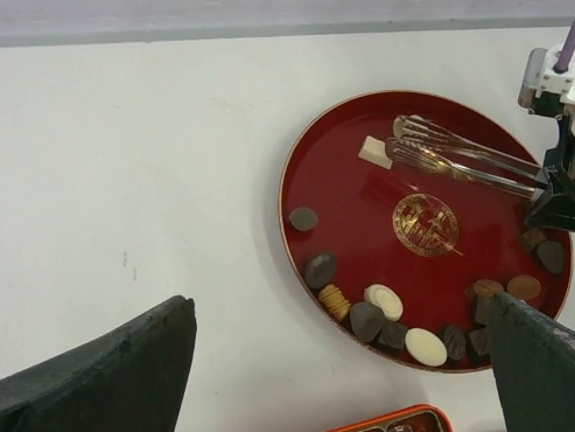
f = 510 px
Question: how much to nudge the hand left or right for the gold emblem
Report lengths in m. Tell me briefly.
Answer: Probably 0.084 m right.

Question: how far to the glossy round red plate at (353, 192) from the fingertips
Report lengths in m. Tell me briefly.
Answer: I'd put it at 0.357 m.

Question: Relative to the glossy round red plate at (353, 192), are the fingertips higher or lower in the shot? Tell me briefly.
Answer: In the shot, the fingertips appear lower than the glossy round red plate at (353, 192).

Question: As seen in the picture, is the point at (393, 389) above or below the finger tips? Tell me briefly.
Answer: The point at (393, 389) appears below the finger tips in the picture.

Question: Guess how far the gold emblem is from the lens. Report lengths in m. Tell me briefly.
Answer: That's 0.506 m.

